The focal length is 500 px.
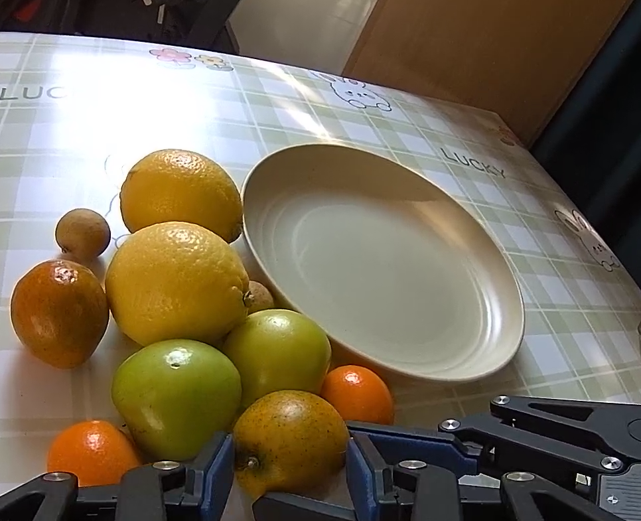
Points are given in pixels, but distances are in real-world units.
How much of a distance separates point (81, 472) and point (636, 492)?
0.178 meters

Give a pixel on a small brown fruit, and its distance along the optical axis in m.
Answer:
[81, 232], 0.218 m

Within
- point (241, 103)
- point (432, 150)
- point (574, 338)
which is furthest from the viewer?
point (432, 150)

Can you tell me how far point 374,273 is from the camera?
1.000 ft

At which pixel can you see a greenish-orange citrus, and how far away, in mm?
(290, 439), 140 mm

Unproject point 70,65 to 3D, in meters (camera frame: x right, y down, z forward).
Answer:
(-0.205, -0.171, 0.358)

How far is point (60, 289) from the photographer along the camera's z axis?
6.70 inches

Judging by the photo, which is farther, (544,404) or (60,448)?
(544,404)

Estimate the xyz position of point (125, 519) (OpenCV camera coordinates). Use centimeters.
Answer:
(-3.3, 4.4, 7.2)

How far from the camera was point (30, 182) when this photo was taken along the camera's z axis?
9.91 inches

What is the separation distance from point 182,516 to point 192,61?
1.421 feet

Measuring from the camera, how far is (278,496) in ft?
0.430

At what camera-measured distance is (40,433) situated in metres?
0.164

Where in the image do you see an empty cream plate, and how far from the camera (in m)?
[430, 335], 0.286 m

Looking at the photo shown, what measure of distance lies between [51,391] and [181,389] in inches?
2.60

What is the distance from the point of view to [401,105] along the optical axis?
54.4 centimetres

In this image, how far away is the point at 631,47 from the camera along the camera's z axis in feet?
1.833

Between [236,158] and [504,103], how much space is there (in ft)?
1.692

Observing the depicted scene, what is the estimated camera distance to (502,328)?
294 millimetres

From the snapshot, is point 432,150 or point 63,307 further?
point 432,150
